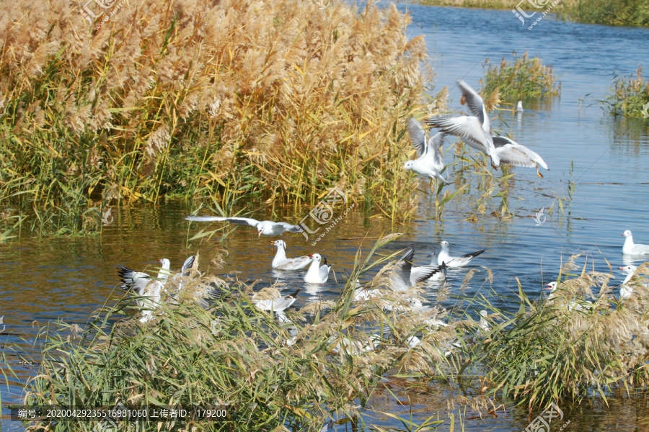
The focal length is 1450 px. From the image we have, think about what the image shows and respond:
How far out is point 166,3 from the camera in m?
18.5

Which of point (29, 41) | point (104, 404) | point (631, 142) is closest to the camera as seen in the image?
point (104, 404)

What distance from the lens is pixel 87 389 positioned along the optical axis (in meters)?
7.26

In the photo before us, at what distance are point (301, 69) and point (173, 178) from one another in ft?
7.77

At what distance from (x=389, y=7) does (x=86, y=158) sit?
7.00m

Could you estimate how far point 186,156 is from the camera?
63.0ft

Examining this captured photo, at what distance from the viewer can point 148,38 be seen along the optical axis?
17.7 m

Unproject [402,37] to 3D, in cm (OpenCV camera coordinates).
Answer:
(114, -261, 2112)

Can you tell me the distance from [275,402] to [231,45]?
39.5 feet

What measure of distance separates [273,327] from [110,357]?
1.02 meters

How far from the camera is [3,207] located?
17.3 meters

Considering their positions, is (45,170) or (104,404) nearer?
(104,404)

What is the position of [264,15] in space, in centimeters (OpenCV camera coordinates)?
(-79, -263, 1905)

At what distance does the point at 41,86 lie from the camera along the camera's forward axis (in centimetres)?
1686

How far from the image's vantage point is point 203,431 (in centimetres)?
718

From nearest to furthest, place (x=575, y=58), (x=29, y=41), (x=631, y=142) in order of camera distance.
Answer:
(x=29, y=41), (x=631, y=142), (x=575, y=58)

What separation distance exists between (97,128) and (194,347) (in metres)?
9.08

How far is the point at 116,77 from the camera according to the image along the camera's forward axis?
651 inches

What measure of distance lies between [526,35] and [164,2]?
172 feet

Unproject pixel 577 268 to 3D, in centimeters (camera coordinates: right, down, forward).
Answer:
(166, 34, 956)

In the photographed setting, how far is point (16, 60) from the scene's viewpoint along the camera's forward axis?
54.3 ft

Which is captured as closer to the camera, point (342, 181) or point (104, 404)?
point (104, 404)

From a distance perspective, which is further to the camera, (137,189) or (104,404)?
(137,189)
